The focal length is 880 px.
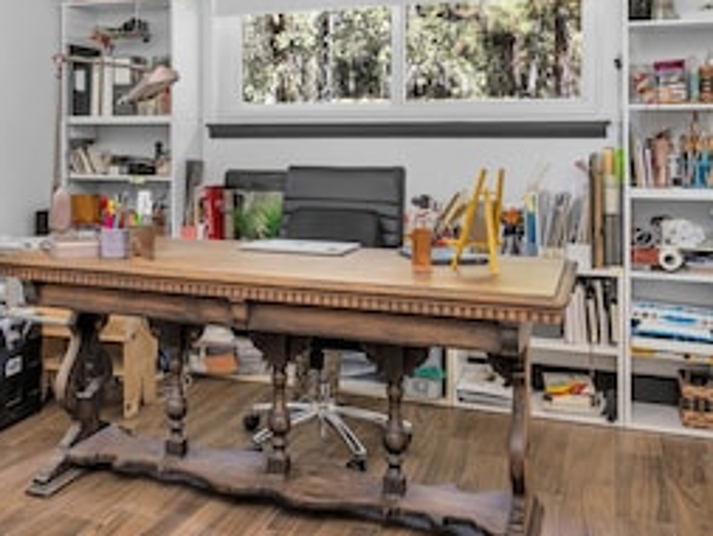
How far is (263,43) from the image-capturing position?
15.0 ft

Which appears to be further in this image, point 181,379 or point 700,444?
point 700,444

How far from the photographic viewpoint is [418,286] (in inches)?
94.9

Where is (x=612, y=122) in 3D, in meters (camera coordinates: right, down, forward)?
(1.09, -0.65, 4.10)

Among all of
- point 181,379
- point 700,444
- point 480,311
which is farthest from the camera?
point 700,444

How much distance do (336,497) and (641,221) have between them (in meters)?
2.03

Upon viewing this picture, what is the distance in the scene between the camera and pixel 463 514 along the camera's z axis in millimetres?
2702

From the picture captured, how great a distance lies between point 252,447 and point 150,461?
549 millimetres

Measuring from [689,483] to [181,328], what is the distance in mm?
1797

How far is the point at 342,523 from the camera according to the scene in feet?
9.28

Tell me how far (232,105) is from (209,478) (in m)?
2.30

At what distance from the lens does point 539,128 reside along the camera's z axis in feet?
13.6

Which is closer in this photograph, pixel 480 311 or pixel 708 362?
pixel 480 311

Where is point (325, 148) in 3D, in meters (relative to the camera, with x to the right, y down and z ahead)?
(-0.17, -0.60, 4.43)

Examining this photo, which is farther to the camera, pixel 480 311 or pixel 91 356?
pixel 91 356

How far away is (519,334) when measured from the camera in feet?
7.97

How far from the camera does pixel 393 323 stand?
252cm

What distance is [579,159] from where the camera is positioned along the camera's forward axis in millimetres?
4159

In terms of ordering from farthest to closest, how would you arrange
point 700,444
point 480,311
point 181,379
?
1. point 700,444
2. point 181,379
3. point 480,311

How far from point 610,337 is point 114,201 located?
234 centimetres

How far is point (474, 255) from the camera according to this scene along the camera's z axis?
2810 millimetres

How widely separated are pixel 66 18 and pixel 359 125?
66.0 inches

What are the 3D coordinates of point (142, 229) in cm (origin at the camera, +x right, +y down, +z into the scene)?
(-70, -12, 281)
